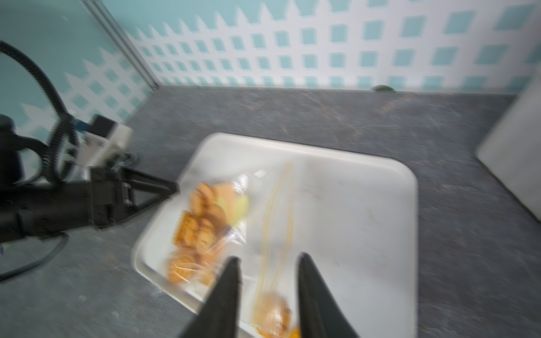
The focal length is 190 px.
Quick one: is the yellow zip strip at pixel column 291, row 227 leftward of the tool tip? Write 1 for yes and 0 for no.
0
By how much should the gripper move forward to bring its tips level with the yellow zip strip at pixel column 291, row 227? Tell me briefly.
Approx. 15.0 centimeters.
